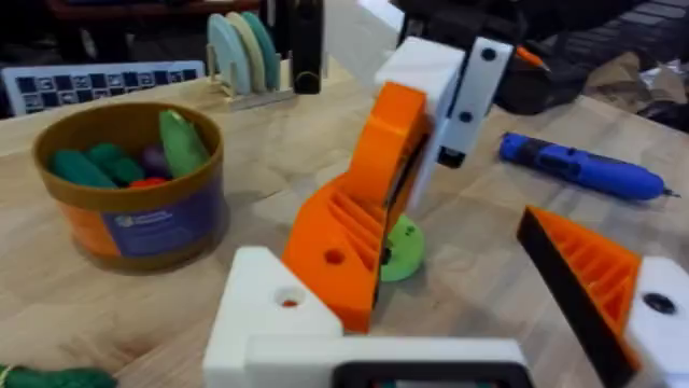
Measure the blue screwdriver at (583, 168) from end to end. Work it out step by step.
Physical span ≈ 25.7 cm
Endpoints: (500, 145), (679, 195)
Span in the image = √((679 - 500)² + (195 - 145)²) = 186 px
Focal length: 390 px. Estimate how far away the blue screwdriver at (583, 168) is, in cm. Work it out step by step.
Distance = focal length · physical span / span in the image = 390 · 25.7 / 186 = 53.9 cm
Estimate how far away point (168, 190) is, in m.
0.283
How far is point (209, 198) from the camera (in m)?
0.326
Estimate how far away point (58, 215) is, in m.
0.377
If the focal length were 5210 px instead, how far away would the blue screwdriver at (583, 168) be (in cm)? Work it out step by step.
Distance = focal length · physical span / span in the image = 5210 · 25.7 / 186 = 719.9 cm
